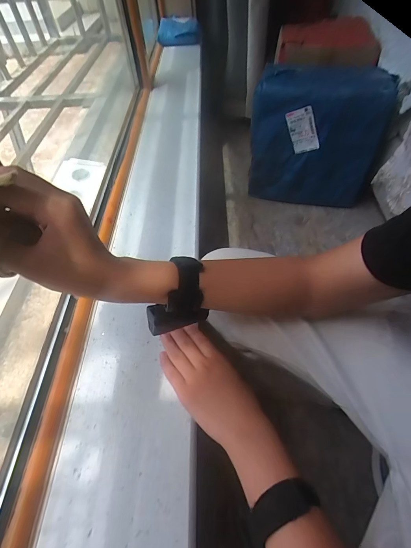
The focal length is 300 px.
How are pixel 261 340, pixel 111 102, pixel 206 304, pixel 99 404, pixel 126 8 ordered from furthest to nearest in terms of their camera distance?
1. pixel 111 102
2. pixel 126 8
3. pixel 261 340
4. pixel 99 404
5. pixel 206 304

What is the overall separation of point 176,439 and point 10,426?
20.0cm

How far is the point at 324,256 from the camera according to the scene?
0.318 meters

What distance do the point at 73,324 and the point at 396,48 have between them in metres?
1.038

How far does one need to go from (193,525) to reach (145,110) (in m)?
0.915

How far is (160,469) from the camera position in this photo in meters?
0.315

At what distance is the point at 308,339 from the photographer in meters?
0.380

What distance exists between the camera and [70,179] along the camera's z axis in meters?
0.625

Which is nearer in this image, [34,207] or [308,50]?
[34,207]

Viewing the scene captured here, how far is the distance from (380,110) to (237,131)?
0.735m

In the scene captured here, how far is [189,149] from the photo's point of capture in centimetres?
82.6

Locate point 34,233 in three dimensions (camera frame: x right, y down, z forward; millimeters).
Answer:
(-146, -35, 254)

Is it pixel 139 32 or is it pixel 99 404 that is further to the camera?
pixel 139 32

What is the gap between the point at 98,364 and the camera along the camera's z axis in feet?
1.285

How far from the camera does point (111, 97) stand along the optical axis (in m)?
0.921

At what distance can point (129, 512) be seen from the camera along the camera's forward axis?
293 millimetres

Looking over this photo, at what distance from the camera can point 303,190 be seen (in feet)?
3.400

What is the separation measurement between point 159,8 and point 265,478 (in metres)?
1.688

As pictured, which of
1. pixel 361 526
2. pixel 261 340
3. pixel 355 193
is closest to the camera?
pixel 261 340

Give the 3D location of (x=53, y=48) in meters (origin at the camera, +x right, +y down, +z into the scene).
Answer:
(-0.675, -1.004, 1.316)

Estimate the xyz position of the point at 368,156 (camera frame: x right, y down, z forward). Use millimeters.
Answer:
(508, -365, 922)

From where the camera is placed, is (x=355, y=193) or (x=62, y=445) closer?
(x=62, y=445)

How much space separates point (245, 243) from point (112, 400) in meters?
0.705
